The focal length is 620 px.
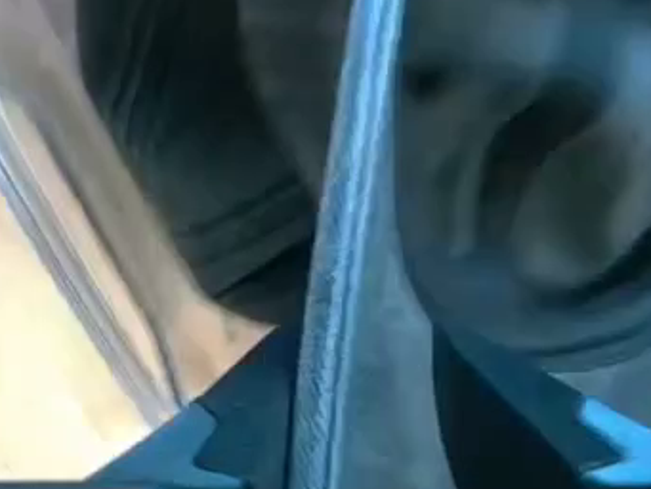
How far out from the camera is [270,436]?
0.222ft

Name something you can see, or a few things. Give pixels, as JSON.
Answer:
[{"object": "dark grey hat", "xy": [577, 155]}]

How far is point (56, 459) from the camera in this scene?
0.725 feet

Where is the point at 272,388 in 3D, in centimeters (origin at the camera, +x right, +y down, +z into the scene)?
(-0.7, 1.8, 7.7)

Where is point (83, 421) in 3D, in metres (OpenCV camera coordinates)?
(-0.087, 0.064, 0.221)

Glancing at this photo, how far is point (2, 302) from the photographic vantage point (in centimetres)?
19.8

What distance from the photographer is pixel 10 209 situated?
0.191 metres

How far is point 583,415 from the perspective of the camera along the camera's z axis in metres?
0.069

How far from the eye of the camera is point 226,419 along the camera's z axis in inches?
2.72

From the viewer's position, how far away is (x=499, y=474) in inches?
3.05

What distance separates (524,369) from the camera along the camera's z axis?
0.083m
